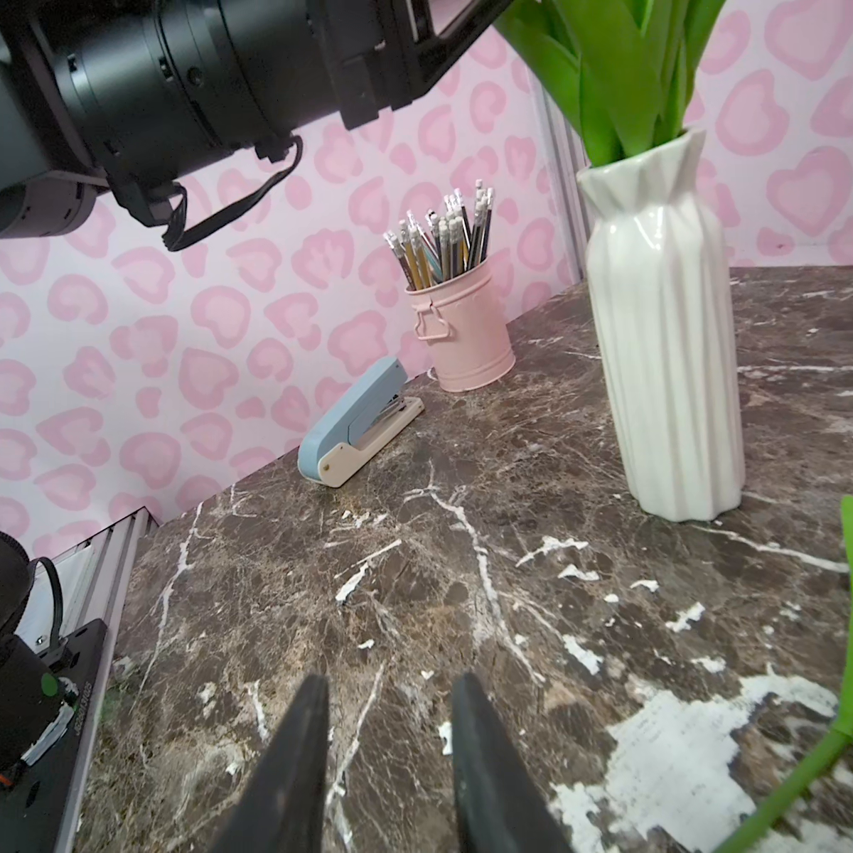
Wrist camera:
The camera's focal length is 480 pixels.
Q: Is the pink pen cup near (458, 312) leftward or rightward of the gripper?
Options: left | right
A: right
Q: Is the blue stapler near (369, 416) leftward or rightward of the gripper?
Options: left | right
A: left
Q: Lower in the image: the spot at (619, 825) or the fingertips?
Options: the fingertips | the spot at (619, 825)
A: the spot at (619, 825)
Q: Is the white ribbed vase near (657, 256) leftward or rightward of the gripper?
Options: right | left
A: right
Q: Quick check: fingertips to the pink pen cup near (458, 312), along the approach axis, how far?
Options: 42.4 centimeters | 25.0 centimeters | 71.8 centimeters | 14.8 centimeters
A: 42.4 centimeters
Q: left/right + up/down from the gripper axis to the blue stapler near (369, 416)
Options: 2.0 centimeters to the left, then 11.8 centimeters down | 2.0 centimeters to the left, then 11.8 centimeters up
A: 2.0 centimeters to the left, then 11.8 centimeters down
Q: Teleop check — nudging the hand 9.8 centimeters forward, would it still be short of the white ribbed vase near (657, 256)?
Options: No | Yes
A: Yes
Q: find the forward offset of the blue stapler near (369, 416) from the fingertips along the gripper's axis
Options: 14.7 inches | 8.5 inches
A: 14.7 inches
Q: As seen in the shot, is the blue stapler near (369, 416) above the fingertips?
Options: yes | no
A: yes
